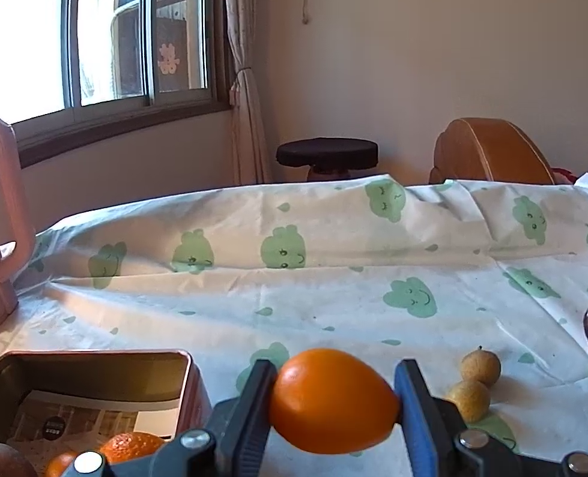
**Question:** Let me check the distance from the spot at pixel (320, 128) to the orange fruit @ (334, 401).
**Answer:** 2.50 m

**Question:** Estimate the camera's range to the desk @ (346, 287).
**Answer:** 0.32 m

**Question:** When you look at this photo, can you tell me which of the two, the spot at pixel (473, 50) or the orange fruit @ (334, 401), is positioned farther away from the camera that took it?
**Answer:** the spot at pixel (473, 50)

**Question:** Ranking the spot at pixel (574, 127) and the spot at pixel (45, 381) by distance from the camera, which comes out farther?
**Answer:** the spot at pixel (574, 127)

